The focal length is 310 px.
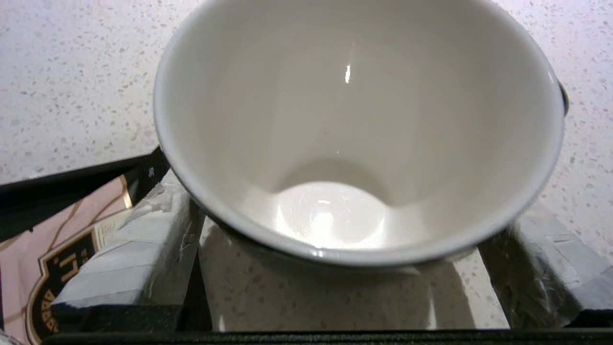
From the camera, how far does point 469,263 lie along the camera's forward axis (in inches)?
5.55

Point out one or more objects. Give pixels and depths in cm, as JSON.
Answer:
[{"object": "black mug", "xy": [354, 143], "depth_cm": 13.5}]

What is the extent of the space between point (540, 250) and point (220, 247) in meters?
0.123

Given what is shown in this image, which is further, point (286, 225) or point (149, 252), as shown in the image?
point (286, 225)

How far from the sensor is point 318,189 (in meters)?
0.141

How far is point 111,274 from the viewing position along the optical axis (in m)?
0.065

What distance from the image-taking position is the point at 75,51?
0.701 ft

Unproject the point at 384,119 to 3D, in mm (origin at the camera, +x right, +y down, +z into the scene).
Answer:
(31, -22, 123)

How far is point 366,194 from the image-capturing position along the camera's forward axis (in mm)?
139

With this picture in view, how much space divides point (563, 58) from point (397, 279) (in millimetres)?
193

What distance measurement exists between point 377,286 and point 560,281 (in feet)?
0.264

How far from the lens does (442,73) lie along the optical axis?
0.329 ft

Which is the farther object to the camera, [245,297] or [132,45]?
[132,45]

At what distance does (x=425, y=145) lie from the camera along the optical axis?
11.4cm

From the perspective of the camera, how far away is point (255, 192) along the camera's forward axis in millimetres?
124

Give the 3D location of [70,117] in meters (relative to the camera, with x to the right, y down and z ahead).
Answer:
(-0.141, -0.033, 0.184)

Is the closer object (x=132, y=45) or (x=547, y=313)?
(x=547, y=313)

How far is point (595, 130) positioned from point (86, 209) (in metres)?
0.273
